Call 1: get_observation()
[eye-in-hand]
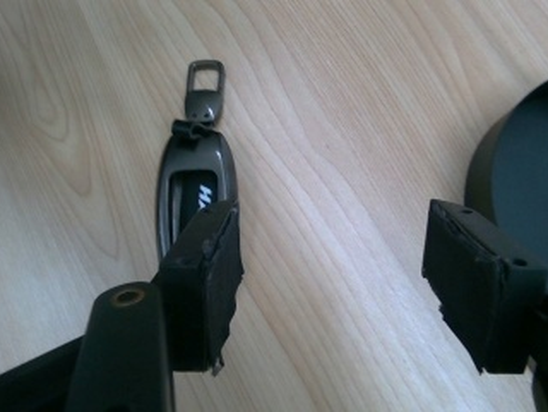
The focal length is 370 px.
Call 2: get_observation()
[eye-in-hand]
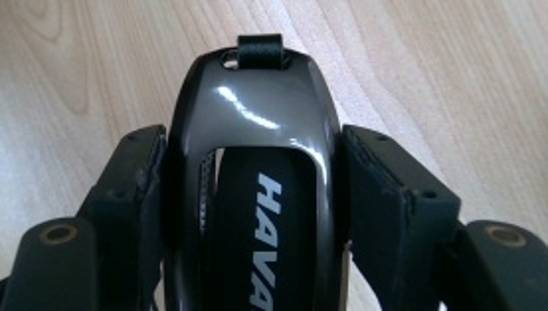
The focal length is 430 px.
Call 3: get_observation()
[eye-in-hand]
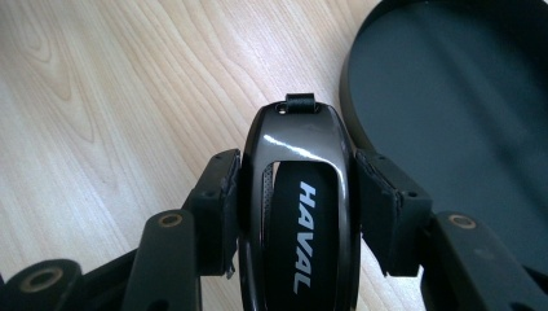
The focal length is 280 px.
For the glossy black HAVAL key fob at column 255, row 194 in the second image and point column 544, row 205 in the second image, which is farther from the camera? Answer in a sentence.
Of the glossy black HAVAL key fob at column 255, row 194 in the second image and point column 544, row 205 in the second image, the more remote from the camera is point column 544, row 205 in the second image.
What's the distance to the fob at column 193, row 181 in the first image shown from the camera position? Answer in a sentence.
The z-distance from the camera to the fob at column 193, row 181 in the first image shown is 19.5 cm.
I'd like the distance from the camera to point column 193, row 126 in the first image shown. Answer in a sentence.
The camera sees point column 193, row 126 in the first image shown at a depth of 19.3 cm.
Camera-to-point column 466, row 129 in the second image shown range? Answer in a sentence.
Point column 466, row 129 in the second image shown sits 18.7 cm from the camera.
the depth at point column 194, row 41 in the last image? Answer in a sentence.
Point column 194, row 41 in the last image sits 21.9 cm from the camera.
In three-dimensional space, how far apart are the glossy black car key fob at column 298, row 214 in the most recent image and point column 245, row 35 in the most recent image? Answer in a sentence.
The Euclidean distance from the glossy black car key fob at column 298, row 214 in the most recent image to point column 245, row 35 in the most recent image measures 18.0 cm.
